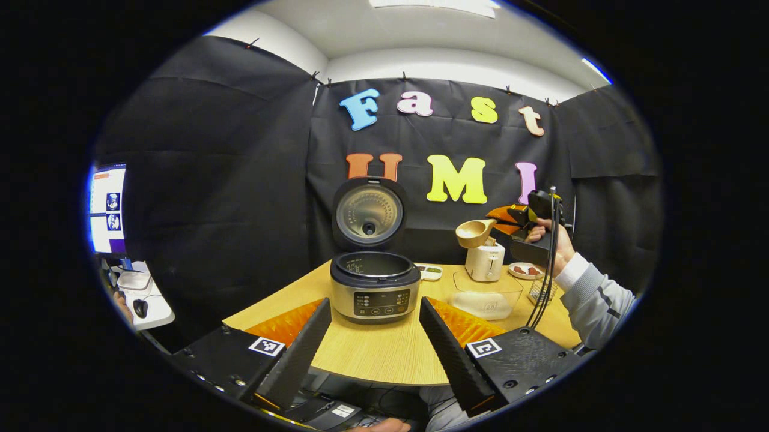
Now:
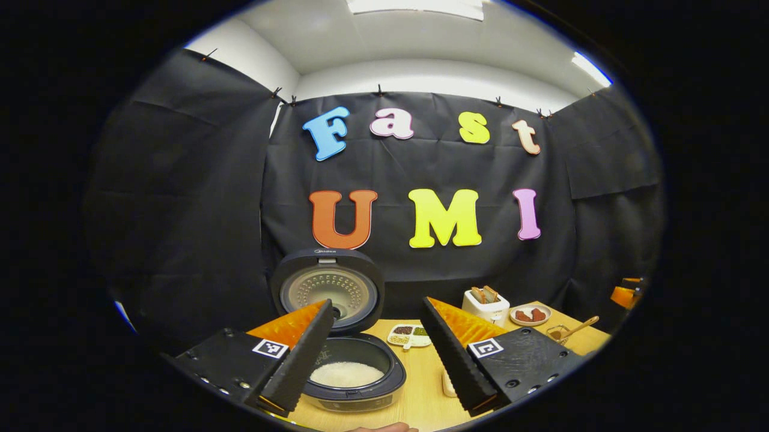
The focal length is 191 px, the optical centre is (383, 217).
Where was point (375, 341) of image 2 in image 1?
[399, 255]
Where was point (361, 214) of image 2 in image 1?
[389, 172]
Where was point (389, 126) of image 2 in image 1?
[413, 105]
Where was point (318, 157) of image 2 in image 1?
[354, 128]
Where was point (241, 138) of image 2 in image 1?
[287, 110]
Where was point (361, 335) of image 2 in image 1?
[389, 246]
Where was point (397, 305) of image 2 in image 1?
[414, 249]
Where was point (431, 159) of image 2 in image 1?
[447, 133]
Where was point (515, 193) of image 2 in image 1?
[518, 165]
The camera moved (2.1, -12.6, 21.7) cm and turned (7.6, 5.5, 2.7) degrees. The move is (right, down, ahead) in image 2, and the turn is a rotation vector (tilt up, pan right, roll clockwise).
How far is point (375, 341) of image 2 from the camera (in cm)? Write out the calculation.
In image 1: (399, 255)
Lens distortion: too large to triangulate
Estimated depth ≈ 34.9 cm
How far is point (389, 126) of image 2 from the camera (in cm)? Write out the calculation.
In image 1: (413, 105)
Lens distortion: too large to triangulate
Estimated depth ≈ 92.2 cm
